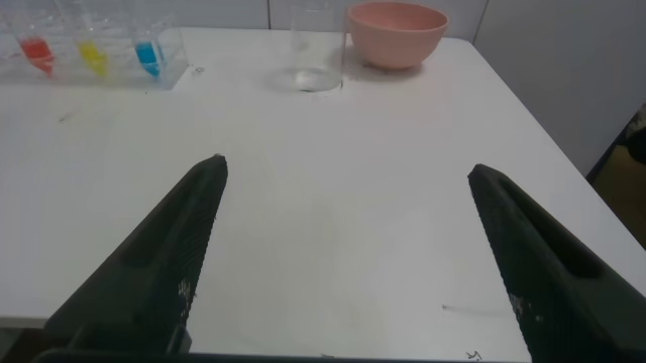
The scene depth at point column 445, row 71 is 51.7 cm.
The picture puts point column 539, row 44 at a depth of 63.0 cm.
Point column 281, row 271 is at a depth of 24.5 cm.
